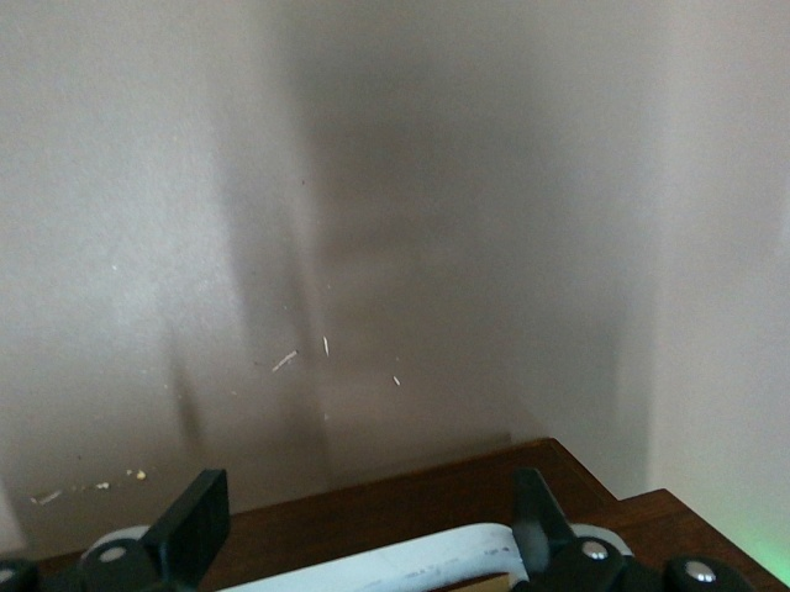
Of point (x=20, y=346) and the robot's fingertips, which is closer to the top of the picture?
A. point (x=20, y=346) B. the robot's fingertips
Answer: A.
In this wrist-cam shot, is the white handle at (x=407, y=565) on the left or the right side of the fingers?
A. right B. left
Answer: A.
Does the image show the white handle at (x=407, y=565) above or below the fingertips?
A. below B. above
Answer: A.
